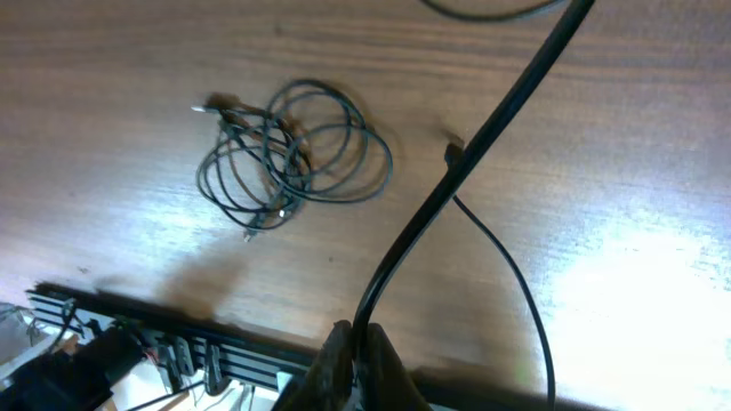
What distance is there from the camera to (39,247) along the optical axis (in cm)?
53.0

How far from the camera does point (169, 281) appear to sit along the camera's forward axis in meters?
0.472

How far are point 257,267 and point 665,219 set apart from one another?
379mm

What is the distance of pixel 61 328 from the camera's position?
1.808 ft

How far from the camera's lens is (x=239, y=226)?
0.403 m

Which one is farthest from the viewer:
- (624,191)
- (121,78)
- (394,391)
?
(121,78)

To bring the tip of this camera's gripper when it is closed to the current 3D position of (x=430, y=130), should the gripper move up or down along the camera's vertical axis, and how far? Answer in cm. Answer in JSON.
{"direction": "up", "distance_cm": 9.6}

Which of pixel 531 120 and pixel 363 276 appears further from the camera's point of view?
pixel 363 276

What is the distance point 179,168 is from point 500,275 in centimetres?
34.3

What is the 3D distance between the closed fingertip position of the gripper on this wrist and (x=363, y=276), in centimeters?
28.6

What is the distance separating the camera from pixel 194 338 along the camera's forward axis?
468 millimetres

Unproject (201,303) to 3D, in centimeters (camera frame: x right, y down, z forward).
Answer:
(-20.5, 12.5, 47.0)

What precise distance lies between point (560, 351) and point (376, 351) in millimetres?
343

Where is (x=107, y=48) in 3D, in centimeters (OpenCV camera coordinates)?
(-25.4, -15.6, 36.6)

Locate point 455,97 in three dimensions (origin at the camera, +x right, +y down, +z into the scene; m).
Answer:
(0.072, -0.084, 0.288)

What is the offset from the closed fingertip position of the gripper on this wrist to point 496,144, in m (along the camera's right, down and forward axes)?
(0.106, -0.083, 0.197)

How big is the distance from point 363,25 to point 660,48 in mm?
203

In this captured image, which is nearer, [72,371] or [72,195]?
[72,371]

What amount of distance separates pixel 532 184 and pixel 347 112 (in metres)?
0.163

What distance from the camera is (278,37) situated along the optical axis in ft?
1.021

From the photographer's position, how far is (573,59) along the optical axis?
0.838 ft

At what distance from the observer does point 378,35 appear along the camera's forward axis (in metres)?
0.287

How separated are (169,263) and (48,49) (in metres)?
0.264

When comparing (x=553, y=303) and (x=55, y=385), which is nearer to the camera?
(x=553, y=303)

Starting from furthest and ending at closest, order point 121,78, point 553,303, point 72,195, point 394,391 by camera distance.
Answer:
point 72,195
point 121,78
point 553,303
point 394,391

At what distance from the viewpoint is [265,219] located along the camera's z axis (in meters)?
0.387

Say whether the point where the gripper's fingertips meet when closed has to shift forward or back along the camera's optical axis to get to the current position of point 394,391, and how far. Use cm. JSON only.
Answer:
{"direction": "back", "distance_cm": 3.5}
